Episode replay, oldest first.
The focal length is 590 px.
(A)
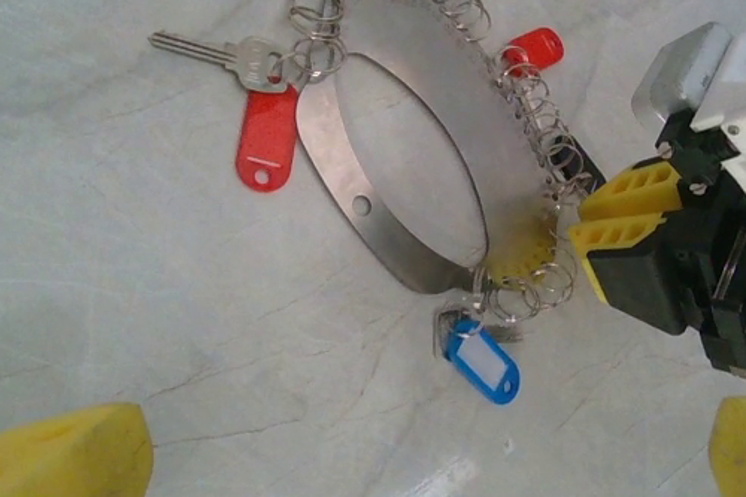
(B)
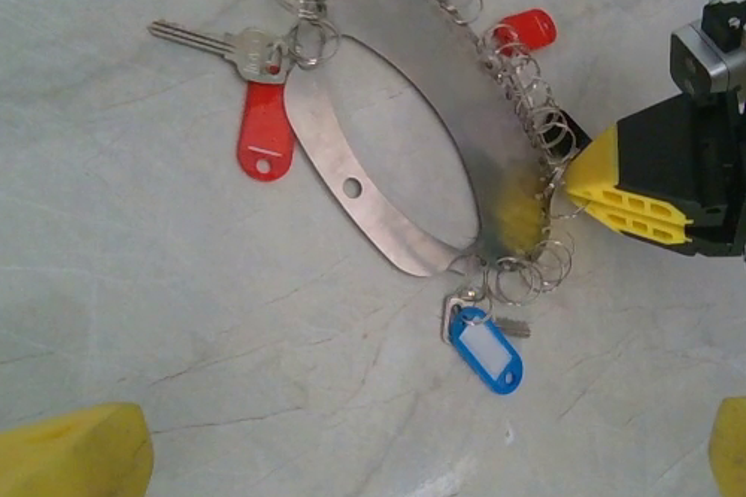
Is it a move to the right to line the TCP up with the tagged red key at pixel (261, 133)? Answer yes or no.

No.

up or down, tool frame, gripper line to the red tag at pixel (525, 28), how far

2.1 centimeters up.

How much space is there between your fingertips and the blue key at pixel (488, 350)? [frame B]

Approx. 18.7 centimeters.

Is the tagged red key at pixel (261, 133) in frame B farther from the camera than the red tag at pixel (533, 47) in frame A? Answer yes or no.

No.

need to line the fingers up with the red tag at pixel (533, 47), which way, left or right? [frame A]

Right.

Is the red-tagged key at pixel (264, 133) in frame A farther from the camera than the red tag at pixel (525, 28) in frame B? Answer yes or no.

No.

